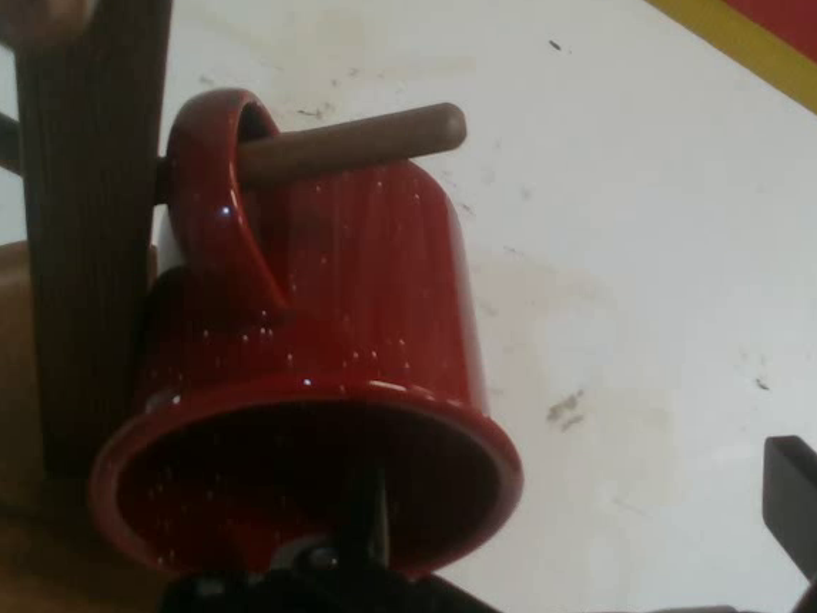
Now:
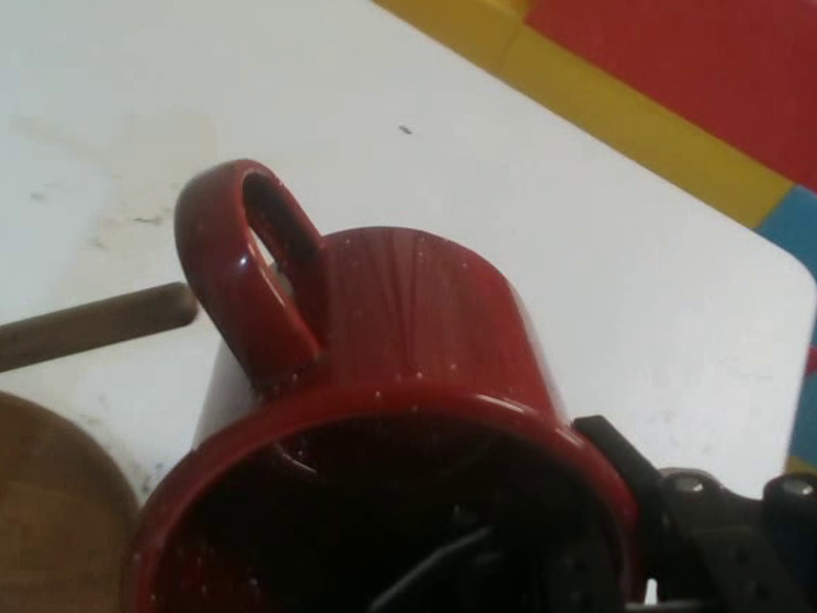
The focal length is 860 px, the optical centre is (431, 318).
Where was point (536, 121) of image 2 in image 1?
[687, 49]
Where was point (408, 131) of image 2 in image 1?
[557, 47]
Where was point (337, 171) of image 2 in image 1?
[488, 82]
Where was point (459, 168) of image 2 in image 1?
[609, 90]
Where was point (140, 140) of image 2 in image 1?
[301, 35]
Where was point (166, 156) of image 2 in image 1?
[325, 53]
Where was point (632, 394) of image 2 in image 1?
[778, 329]
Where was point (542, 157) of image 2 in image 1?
[692, 85]
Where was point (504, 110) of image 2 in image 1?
[654, 35]
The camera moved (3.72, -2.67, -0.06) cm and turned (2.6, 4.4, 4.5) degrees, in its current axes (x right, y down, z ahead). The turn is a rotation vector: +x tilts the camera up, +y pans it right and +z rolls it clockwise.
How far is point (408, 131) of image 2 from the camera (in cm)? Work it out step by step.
In image 1: (557, 47)
Lens distortion: small
Corrected for the turn = (557, 47) rotated by (-2.6, -4.4, -4.5) degrees = (469, 85)
Disparity in x = 469 − 408 = 61 px
Pixels from centre = 469 − 431 = 38 px
Depth = (focal length × move right − pixels from centre × move ahead) / disparity = (860 × 3.72 − 38 × (-0.06)) / 61 = (3199.2 − (-2.28)) / 61 = 3201.48 / 61 = 52.5 cm
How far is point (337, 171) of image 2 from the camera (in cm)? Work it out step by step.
In image 1: (488, 82)
Lens distortion: small
Corrected for the turn = (488, 82) rotated by (-2.6, -4.4, -4.5) degrees = (405, 123)
Disparity in x = 405 − 337 = 68 px
Pixels from centre = 405 − 431 = -26 px
Depth = (focal length × move right − pixels from centre × move ahead) / disparity = (860 × 3.72 − (-26) × (-0.06)) / 68 = (3199.2 − 1.56) / 68 = 3197.64 / 68 = 47.0 cm
